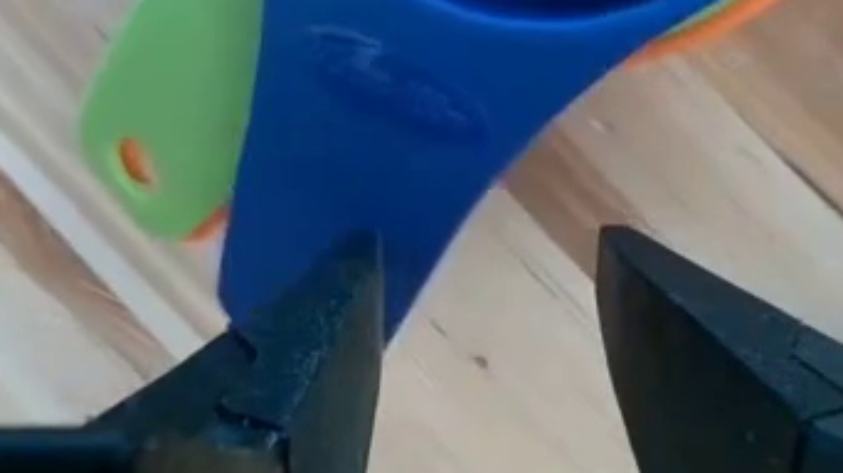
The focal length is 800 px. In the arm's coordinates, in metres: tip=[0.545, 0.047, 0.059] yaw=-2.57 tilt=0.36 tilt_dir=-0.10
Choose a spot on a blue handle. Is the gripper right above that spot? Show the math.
Blue handle: at (348, 134)
Where the gripper would land: (557, 177)
Gap right in the image ≈ -0.022 m
Gap up in the image ≈ 0.016 m
Image right, in the arm's axes = (cos(yaw), sin(yaw)) = (cos(-2.57), sin(-2.57)) = (-0.841, -0.541)
Image up, in the arm's axes = (-sin(yaw), cos(yaw)) = (0.541, -0.841)
Move = gap right * image right + gap up * image up = -0.022 * (-0.841, -0.541) + 0.016 * (0.541, -0.841) = (0.027, -0.002) m
New position = tip + move = (0.545, 0.047) + (0.027, -0.002) = (0.572, 0.045) m
Length of the move = sqrt(0.027^2 + (-0.002)^2) = 0.027 m
Lined up (within 0.02 m)? 0.027 >= 0.02, so no
